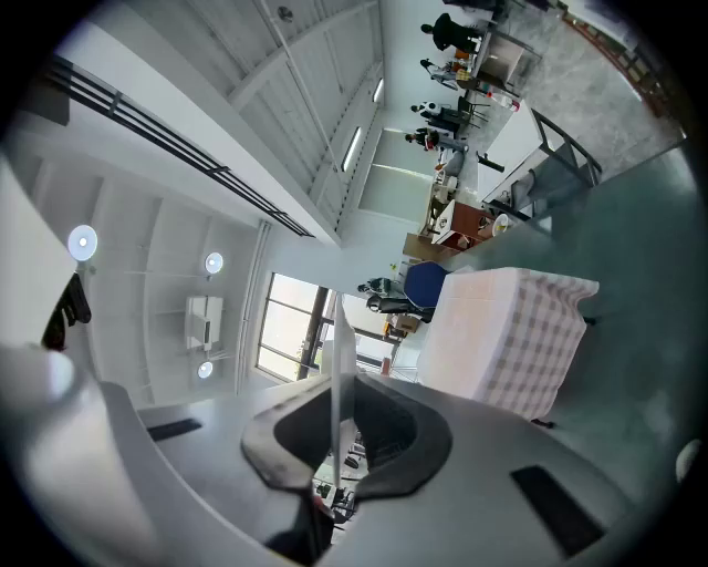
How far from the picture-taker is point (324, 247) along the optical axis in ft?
14.717

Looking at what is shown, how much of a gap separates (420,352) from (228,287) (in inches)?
214.14

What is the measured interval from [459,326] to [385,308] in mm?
1257

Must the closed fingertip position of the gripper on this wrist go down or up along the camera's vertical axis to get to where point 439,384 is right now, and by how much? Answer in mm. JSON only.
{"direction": "down", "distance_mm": 381}

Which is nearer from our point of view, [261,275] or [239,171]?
[239,171]

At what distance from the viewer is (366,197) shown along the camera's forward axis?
4.384 m

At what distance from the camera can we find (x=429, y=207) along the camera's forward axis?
3475mm

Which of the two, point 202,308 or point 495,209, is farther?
point 202,308

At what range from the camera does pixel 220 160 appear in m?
1.113

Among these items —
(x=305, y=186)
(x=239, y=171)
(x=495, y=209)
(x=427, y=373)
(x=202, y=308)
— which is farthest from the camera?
(x=202, y=308)

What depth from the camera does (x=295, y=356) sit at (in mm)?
4897

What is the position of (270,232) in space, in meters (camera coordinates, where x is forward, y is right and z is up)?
(4.685, -2.579, 1.782)

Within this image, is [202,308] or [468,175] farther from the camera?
[202,308]

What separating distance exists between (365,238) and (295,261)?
2.070 meters

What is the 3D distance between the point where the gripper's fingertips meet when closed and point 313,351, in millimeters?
5171

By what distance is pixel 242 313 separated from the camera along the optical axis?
4.296 meters

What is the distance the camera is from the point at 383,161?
4323mm

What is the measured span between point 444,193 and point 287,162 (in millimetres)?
3691

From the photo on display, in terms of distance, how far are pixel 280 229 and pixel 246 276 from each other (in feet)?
5.590

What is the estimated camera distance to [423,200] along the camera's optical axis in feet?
13.639

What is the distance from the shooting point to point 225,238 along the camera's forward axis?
390.9 centimetres

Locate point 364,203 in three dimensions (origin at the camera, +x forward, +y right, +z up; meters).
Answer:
(4.389, 0.282, 2.437)

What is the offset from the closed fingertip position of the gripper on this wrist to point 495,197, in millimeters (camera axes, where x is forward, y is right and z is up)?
(811, 1032, 727)

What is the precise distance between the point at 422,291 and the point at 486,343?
108.8 centimetres

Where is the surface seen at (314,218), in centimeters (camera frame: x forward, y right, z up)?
(258.7, -65.2, 116.9)

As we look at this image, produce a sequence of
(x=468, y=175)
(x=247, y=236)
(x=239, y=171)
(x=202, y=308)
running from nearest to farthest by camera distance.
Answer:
(x=239, y=171), (x=468, y=175), (x=202, y=308), (x=247, y=236)

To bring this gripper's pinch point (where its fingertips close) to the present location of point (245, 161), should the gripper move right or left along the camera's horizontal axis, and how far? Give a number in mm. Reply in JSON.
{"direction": "left", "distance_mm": 1007}
